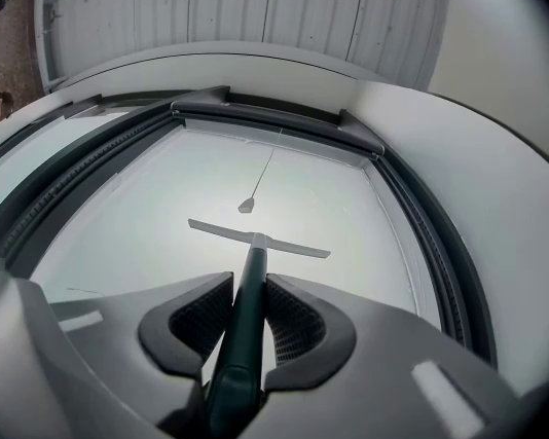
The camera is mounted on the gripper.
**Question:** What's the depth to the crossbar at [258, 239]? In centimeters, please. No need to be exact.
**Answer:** 17

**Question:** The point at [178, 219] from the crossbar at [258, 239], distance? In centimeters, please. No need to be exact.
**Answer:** 18

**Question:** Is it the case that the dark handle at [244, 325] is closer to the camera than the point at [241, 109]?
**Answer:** yep

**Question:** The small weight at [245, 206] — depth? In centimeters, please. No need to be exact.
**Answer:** 31

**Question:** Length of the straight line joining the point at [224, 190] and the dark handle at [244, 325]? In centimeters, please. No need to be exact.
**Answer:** 29

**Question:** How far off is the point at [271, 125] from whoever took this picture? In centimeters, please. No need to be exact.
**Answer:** 44

